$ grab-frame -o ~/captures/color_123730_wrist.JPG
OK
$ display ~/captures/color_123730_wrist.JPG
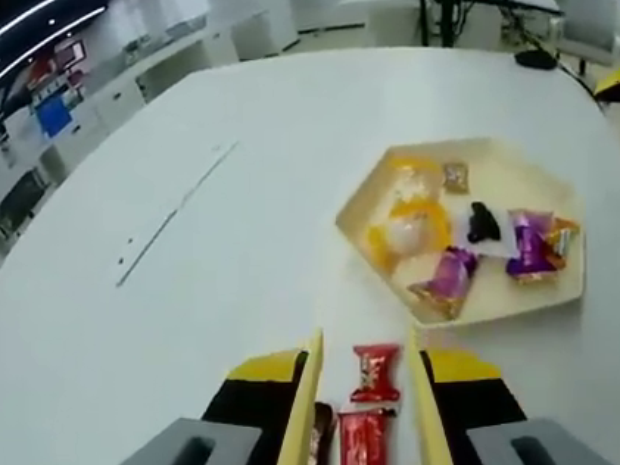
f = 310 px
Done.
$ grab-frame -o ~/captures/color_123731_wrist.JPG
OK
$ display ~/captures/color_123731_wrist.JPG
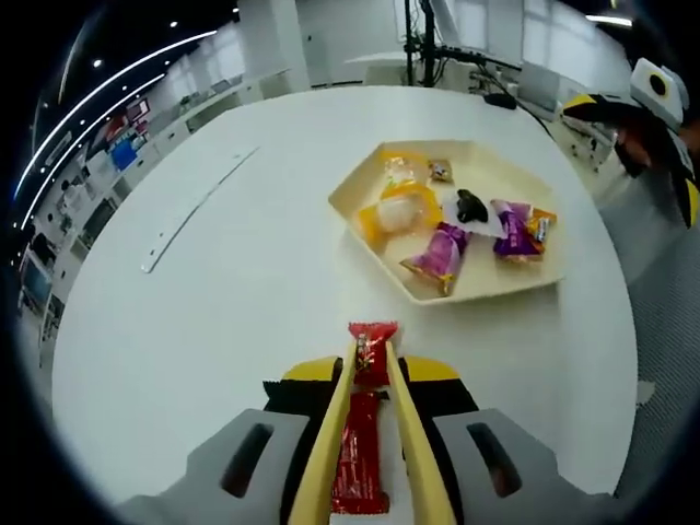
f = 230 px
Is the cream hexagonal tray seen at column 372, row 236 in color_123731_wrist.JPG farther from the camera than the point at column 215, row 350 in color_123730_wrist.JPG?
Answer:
no
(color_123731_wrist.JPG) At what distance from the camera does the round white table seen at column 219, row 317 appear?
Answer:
approx. 16.6 centimetres
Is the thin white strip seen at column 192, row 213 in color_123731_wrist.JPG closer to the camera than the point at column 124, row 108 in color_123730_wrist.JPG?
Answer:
yes
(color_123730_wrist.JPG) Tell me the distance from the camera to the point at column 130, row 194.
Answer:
approx. 46.5 centimetres
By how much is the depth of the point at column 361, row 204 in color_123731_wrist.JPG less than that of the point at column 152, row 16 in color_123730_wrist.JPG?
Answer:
379.7 centimetres
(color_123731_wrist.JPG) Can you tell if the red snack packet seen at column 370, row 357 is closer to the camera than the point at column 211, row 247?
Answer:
yes
